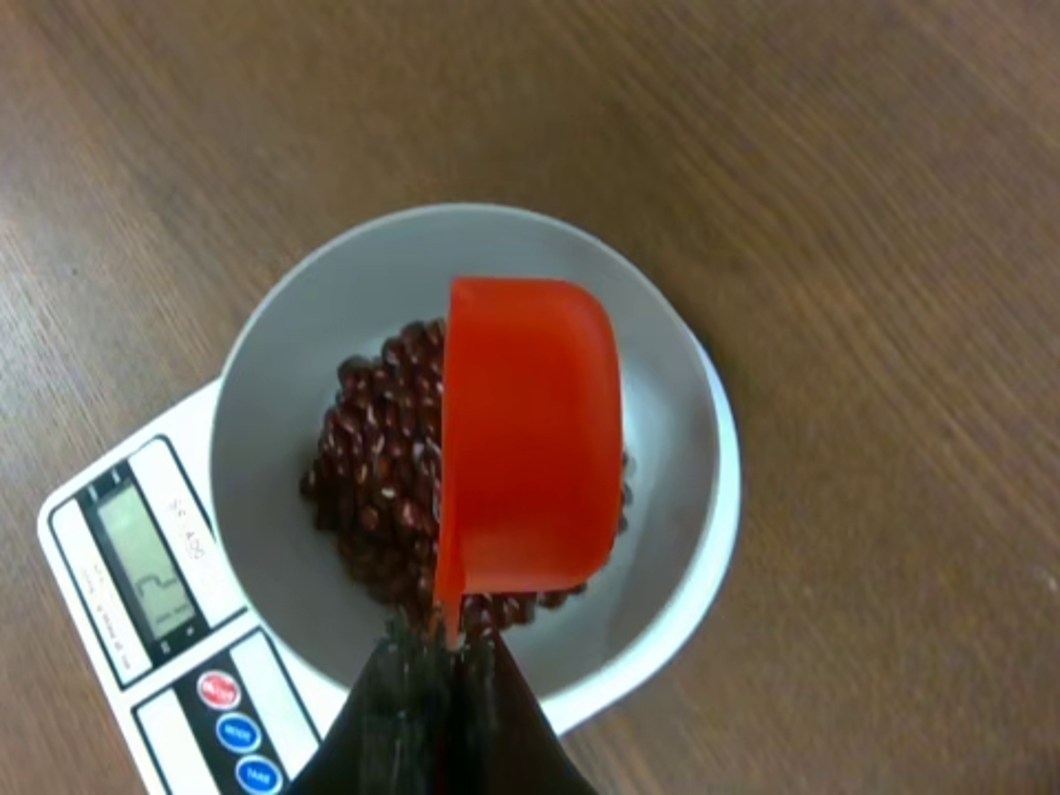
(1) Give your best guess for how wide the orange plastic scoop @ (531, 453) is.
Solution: about 2.8 cm
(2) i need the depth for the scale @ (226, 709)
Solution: about 22.6 cm
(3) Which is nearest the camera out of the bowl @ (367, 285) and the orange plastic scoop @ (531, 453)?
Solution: the orange plastic scoop
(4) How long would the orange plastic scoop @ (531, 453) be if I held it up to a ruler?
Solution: about 5.3 cm
